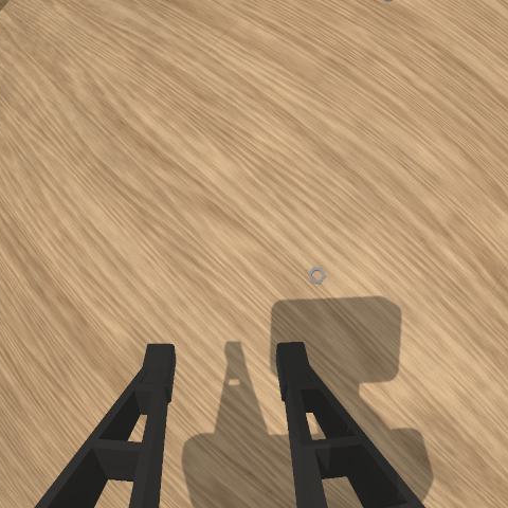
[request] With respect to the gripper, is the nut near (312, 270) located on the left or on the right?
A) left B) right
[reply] B
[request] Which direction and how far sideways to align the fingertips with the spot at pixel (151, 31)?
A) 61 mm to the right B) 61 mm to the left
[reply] B
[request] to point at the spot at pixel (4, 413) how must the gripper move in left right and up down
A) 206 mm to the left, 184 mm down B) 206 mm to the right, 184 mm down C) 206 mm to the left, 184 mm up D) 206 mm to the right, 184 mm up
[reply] A
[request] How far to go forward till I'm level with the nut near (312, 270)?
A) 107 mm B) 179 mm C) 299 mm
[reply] A
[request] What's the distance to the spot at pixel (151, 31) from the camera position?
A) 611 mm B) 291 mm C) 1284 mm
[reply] B
